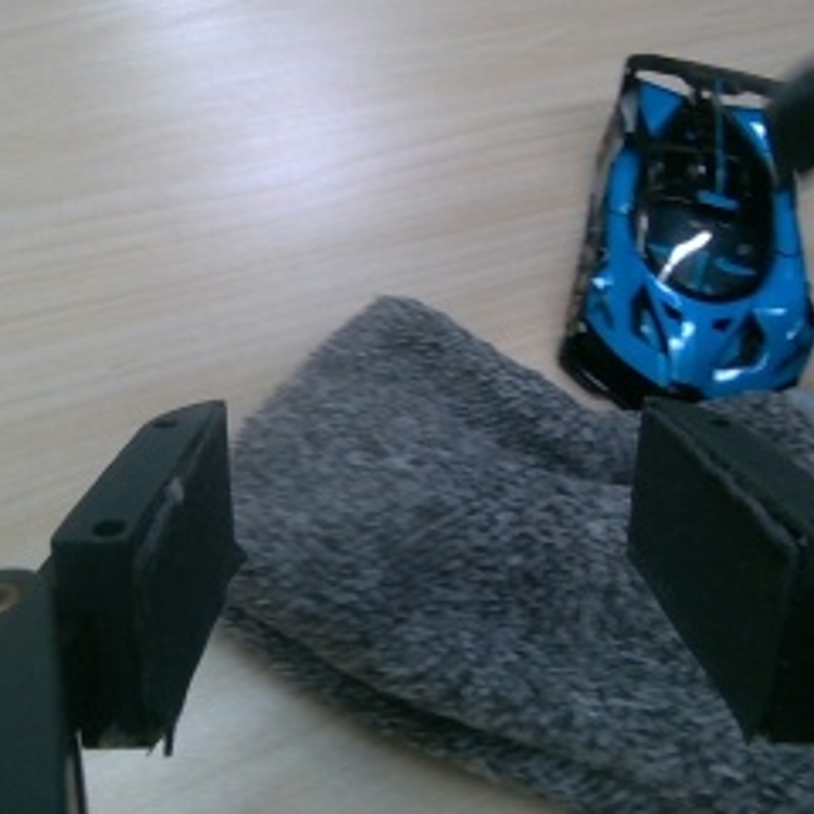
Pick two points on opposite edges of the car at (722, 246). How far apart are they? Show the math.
Actual span ≈ 6.4 cm
Edges: (589, 220), (802, 262)
Apparent span = √((802 − 589)² + (262 − 220)²) = 217 px
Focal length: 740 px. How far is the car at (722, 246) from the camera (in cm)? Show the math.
Depth = focal length × actual span / apparent span = 740 × 6.4 / 217 = 21.8 cm
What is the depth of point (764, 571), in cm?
7.2
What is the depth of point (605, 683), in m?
0.156
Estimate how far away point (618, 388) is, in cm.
20.7
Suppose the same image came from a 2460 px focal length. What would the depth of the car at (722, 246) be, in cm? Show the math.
Depth = focal length × actual span / apparent span = 2460 × 6.4 / 217 = 72.6 cm
